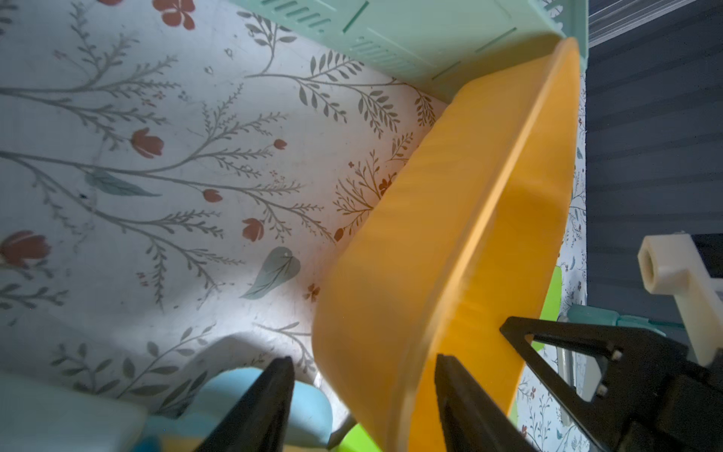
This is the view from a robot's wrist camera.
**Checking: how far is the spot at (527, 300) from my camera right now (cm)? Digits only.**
22.0

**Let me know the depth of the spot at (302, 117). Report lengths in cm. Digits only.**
15.0

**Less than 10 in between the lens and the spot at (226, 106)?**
Yes

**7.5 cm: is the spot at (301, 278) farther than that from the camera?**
Yes

